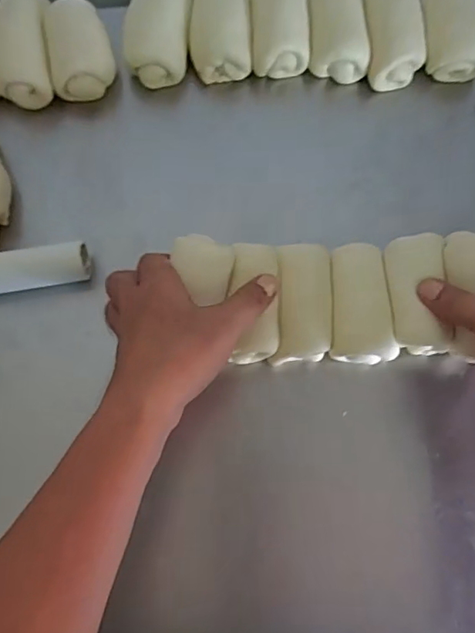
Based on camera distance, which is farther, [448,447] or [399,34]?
[399,34]

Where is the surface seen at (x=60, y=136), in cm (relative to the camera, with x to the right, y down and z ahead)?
(-16.2, -16.5, 48.4)

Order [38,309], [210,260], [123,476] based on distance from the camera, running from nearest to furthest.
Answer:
[123,476]
[210,260]
[38,309]

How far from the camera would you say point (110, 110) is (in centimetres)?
49.3

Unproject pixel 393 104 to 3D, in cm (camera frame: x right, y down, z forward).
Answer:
(14.4, -19.6, 49.3)

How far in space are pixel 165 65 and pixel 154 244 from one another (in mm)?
158

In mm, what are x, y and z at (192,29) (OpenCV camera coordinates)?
(-40, -252, 467)

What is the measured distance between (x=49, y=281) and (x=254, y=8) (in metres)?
0.292

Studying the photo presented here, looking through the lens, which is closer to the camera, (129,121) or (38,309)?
(38,309)

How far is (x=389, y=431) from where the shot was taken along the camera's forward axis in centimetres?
42.8

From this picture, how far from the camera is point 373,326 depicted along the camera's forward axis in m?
0.397

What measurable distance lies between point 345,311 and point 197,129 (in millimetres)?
222

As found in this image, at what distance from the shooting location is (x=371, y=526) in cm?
40.6

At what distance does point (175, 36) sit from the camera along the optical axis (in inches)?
18.27

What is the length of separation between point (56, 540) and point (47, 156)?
350 mm

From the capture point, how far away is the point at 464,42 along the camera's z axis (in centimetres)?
45.5

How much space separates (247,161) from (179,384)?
0.258m

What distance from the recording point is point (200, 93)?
49.5cm

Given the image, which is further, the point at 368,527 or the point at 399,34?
the point at 399,34

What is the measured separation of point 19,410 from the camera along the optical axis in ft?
1.442

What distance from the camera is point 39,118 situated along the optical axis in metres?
0.488

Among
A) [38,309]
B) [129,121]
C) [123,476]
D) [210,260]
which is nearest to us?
[123,476]
